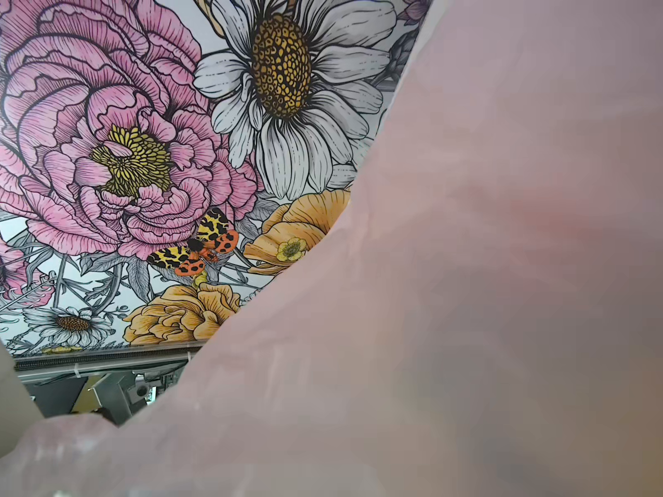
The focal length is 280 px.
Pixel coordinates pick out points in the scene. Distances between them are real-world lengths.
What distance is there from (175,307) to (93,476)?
437mm

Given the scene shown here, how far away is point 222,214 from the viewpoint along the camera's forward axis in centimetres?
44.6

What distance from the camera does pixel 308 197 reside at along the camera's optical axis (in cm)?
47.8

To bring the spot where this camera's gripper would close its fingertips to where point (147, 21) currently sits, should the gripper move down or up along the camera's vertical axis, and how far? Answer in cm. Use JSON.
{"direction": "up", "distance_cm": 26.8}

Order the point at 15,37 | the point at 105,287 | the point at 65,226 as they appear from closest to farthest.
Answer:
1. the point at 15,37
2. the point at 65,226
3. the point at 105,287

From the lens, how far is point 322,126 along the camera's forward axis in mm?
409

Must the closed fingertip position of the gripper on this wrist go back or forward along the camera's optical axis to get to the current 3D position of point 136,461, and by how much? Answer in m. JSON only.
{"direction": "back", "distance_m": 0.029}

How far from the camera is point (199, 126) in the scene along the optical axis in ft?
1.165

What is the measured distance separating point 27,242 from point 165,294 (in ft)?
0.652

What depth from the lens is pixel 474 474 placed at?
0.084 m

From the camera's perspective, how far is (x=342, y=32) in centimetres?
34.4

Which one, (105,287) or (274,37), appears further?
(105,287)

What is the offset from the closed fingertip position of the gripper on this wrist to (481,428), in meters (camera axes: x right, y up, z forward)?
(0.080, -0.031, 0.049)

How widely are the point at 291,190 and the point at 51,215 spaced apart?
1.085 ft

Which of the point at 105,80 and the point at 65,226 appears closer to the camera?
the point at 105,80

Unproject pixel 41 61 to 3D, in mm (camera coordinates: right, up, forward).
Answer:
(-289, 174, 268)

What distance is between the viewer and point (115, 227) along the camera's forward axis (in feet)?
1.309

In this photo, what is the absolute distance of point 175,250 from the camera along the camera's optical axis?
45.7 centimetres

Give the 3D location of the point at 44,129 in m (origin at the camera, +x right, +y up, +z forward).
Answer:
(-0.322, 0.125, 0.300)

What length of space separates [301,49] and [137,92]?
0.641 feet

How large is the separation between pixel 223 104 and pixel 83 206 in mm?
233

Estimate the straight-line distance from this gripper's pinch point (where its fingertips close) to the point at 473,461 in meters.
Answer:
0.048

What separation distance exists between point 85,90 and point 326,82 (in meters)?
0.274

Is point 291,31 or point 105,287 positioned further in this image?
point 105,287

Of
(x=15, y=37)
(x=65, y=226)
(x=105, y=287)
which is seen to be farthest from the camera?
(x=105, y=287)

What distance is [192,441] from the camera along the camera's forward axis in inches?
5.59

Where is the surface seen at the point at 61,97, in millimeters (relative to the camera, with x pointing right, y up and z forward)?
(-291, 152, 290)
